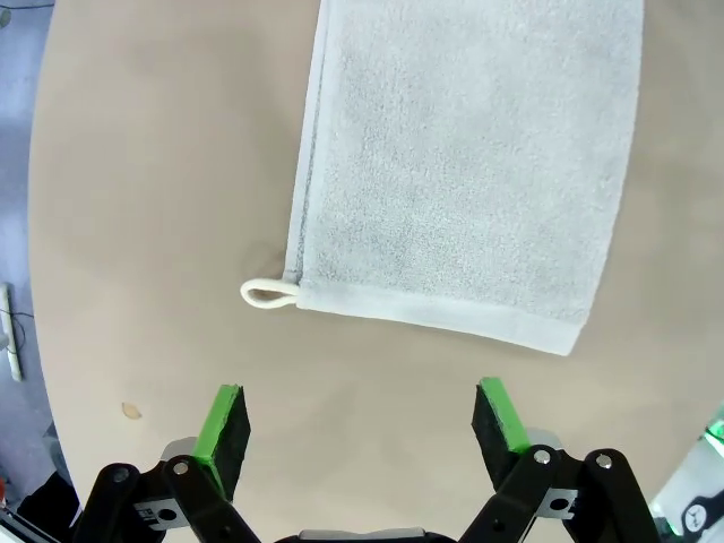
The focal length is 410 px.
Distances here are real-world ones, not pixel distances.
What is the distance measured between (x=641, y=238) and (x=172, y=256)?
11.57 inches

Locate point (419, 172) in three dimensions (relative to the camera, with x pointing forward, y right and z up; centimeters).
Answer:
(21.2, 3.1, 5.7)

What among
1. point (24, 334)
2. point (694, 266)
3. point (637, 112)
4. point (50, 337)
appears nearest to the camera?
point (637, 112)

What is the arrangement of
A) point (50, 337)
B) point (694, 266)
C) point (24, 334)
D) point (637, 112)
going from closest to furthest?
point (637, 112) < point (694, 266) < point (50, 337) < point (24, 334)

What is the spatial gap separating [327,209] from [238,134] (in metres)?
0.07

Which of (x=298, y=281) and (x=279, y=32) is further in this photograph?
(x=298, y=281)

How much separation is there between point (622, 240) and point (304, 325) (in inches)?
8.02

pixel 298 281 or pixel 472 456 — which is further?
pixel 472 456

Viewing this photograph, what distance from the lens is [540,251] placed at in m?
0.22

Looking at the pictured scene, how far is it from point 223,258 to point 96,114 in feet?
0.42

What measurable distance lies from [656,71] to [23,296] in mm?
1958

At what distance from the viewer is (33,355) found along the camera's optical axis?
1.40 m

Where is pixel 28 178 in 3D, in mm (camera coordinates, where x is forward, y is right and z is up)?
(225, -245, 75)

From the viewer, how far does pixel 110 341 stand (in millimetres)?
263

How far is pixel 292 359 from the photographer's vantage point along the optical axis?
0.841 ft

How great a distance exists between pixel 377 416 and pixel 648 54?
29.4 cm

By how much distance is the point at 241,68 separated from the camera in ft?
0.65

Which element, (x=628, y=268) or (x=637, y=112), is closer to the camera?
(x=637, y=112)

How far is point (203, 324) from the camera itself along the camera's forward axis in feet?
0.83

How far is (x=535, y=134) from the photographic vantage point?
0.20 meters

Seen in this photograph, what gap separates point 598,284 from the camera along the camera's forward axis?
227mm

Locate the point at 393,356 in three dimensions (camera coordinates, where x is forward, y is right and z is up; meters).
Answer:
(0.251, 0.020, -0.048)

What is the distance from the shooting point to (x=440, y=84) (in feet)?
0.64
